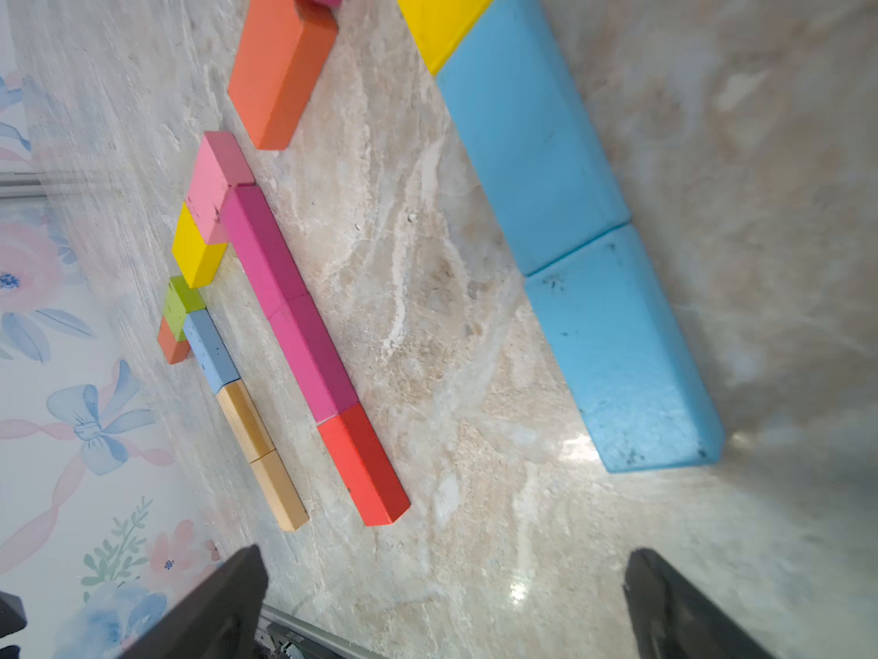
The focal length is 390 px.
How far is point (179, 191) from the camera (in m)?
0.279
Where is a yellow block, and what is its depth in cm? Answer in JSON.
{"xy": [195, 255], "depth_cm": 25.9}
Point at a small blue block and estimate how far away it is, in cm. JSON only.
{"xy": [199, 330], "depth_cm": 30.9}
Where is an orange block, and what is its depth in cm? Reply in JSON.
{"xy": [288, 37], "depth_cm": 14.1}
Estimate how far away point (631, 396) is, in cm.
10.3
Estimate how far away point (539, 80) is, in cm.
9.4
